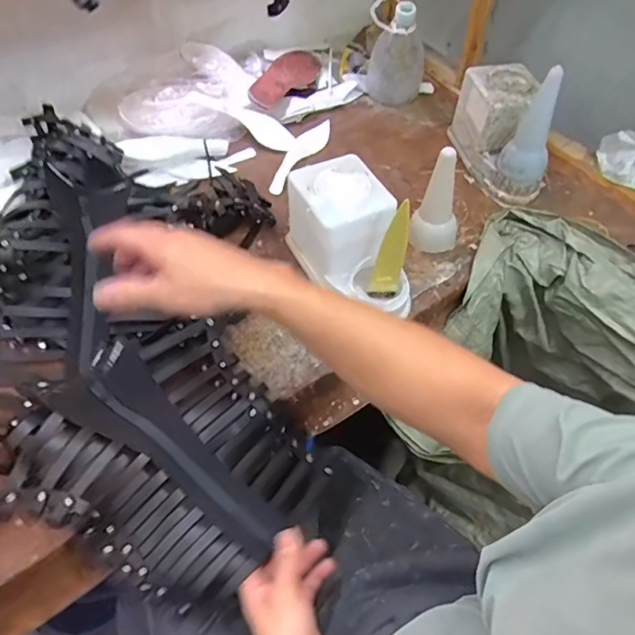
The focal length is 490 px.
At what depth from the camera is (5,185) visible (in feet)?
2.374

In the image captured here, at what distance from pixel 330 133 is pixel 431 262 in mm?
325

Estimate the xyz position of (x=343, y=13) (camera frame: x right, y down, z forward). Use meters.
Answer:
(0.054, -0.620, 1.039)

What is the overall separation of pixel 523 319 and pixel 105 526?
59.8 cm

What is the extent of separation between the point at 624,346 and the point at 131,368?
0.610 meters

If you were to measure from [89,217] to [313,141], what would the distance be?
376mm

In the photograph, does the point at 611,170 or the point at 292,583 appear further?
the point at 611,170

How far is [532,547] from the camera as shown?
28.9 centimetres

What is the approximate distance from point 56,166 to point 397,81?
0.581 metres

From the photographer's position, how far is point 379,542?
58.7 centimetres

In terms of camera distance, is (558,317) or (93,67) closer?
(558,317)

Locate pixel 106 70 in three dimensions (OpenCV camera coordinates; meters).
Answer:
(-0.325, -0.381, 0.801)

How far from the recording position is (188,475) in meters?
0.496

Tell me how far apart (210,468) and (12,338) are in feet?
0.942

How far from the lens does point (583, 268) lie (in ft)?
2.113

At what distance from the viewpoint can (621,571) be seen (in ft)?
0.765

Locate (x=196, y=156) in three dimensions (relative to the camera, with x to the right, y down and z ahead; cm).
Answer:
(-19.6, -26.2, 83.1)

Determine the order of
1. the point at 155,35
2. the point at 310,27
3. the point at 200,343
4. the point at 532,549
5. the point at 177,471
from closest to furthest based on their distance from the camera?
1. the point at 532,549
2. the point at 177,471
3. the point at 200,343
4. the point at 155,35
5. the point at 310,27

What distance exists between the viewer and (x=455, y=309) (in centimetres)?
66.6

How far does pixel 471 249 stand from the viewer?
0.690 meters

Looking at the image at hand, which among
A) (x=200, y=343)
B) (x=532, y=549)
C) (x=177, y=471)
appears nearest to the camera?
(x=532, y=549)

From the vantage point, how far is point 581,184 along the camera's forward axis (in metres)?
0.761

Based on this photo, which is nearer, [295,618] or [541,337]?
[295,618]
